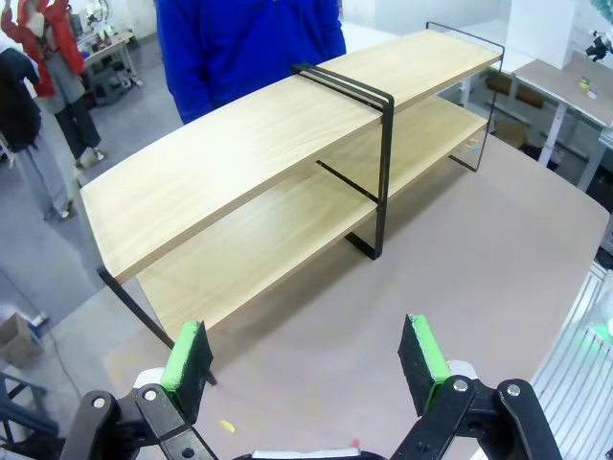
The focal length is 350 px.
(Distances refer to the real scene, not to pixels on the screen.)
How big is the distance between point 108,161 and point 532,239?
2.873 m

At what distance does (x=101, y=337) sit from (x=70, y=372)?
266 mm

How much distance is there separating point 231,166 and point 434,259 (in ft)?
1.566

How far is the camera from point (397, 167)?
644 millimetres

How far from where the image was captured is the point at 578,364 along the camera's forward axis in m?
0.614

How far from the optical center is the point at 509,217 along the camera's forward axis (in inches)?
29.21

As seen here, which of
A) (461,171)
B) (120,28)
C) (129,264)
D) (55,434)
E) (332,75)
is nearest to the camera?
(129,264)

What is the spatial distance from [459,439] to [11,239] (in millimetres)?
3120

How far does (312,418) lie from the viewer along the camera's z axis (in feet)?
1.709

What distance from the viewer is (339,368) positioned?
1.882ft

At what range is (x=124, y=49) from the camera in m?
3.243

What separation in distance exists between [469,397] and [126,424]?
4.03 inches

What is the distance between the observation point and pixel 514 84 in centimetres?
245.6

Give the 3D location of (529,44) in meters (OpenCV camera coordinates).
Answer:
(1.335, -1.141, 1.552)

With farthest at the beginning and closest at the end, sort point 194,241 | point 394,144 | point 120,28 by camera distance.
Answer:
point 120,28, point 394,144, point 194,241

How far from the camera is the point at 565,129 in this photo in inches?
83.19

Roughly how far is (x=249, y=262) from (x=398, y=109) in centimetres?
32.4

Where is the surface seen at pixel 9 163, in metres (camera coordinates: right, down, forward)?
(-3.226, -0.778, 2.719)

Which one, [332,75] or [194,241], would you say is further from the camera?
[194,241]

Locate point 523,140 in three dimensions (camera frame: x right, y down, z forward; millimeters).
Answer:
(1537, -670, 2066)

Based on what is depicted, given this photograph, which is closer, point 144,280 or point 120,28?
point 144,280

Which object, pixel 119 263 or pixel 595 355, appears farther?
pixel 595 355

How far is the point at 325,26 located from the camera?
0.801 metres
